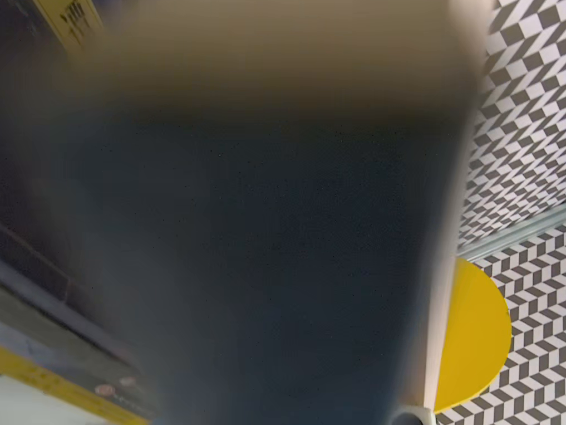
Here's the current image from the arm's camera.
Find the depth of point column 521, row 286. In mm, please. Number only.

795

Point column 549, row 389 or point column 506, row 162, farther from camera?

point column 549, row 389

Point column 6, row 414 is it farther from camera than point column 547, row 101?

Nope

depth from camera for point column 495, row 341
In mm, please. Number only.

416

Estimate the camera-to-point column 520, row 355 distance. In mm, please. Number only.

735

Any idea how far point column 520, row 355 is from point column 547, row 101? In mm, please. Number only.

478

